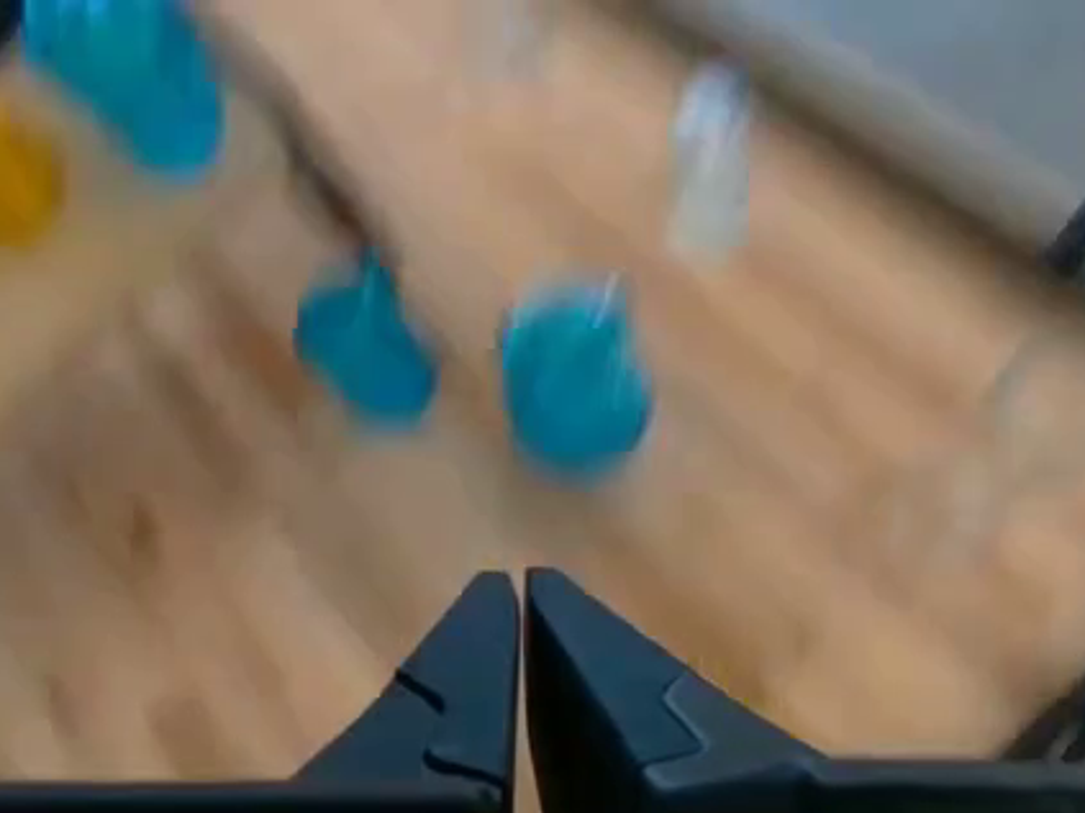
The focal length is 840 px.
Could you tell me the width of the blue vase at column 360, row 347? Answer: 5.5 cm
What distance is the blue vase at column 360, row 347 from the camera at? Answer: 44.3 cm
